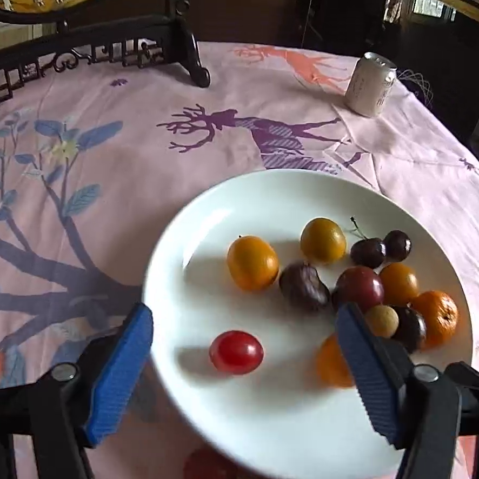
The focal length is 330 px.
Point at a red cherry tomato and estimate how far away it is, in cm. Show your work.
Location: (237, 352)
Endpoints: (208, 352), (264, 352)
Size in the image = 264 - 208 = 56 px
Physical size ≈ 3.3 cm
Distance = focal length × physical size / size in the image = 330 × 3.3 / 56 = 19.4 cm
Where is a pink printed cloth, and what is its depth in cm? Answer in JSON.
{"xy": [27, 214], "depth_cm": 26.1}
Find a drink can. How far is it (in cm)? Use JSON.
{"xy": [369, 86], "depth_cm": 43.6}
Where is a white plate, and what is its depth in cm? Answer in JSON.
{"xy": [274, 428], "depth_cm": 17.8}
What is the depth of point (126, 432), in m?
0.17
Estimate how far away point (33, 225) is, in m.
0.26
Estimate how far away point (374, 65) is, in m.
0.42
